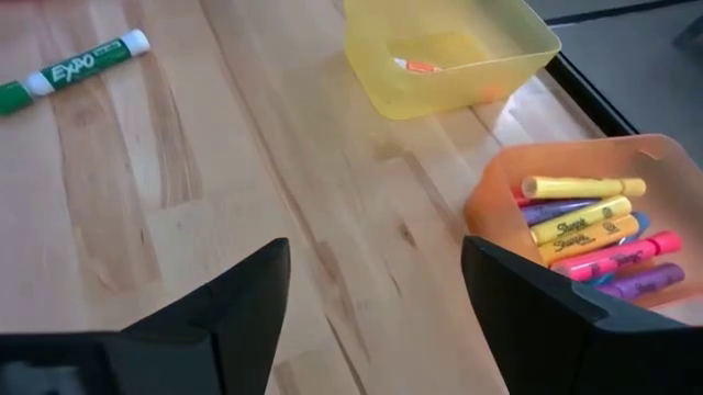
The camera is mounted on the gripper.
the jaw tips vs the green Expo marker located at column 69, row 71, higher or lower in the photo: Lower.
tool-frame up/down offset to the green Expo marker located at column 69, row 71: Up 5 cm.
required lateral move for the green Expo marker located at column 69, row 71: Left.
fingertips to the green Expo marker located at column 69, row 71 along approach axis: 20 cm.
